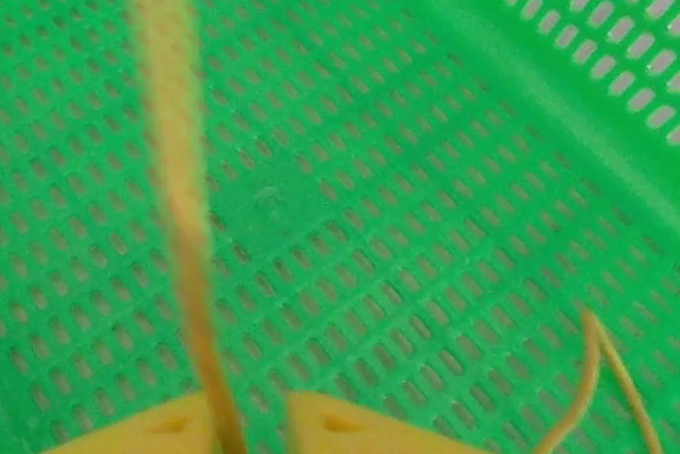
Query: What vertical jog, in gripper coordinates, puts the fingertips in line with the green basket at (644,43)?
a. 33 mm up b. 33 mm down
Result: a
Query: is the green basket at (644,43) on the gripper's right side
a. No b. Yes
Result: b
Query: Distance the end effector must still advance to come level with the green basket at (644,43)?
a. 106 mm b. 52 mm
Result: a
